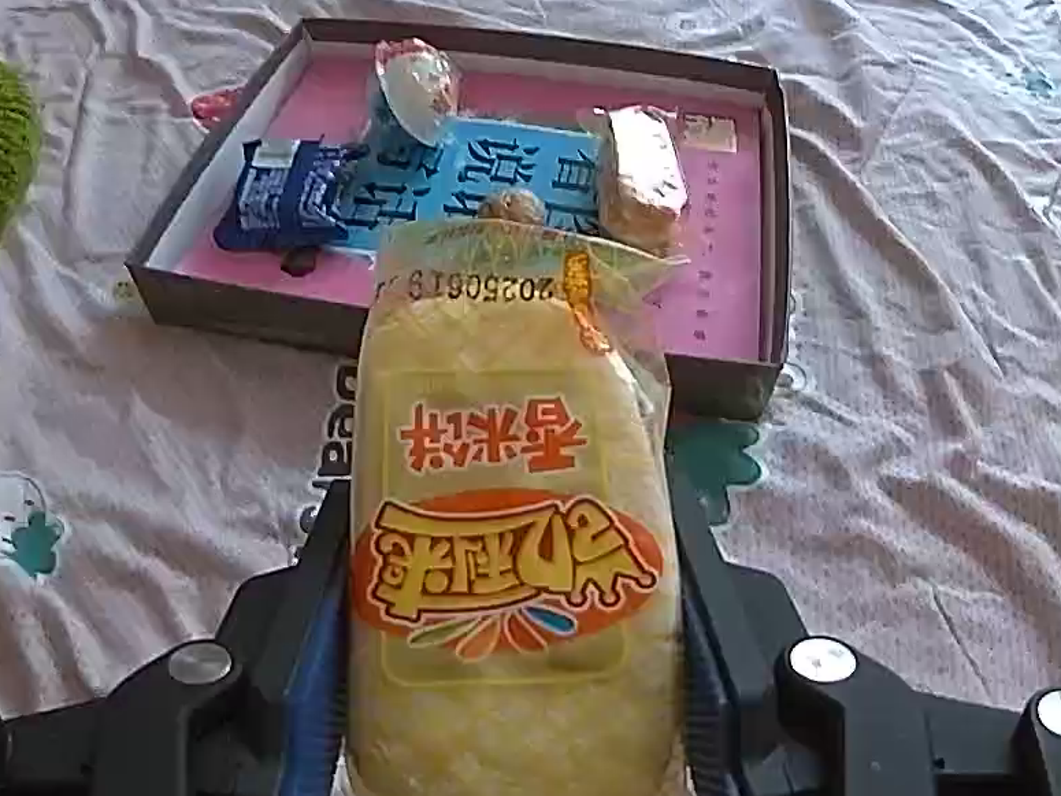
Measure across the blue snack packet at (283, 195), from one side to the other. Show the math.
Physical size ≈ 5.7 cm
Opposite edges: (234, 194), (342, 197)
Size in pixels = √((342 - 234)² + (197 - 194)²) = 108 px
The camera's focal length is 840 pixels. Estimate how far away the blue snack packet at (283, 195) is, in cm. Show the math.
Depth = focal length × physical size / size in pixels = 840 × 5.7 / 108 = 44.3 cm
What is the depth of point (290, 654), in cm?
7.7
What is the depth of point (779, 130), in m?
0.45
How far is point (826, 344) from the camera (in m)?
0.38
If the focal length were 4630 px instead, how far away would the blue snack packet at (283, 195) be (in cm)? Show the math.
Depth = focal length × physical size / size in pixels = 4630 × 5.7 / 108 = 244.4 cm
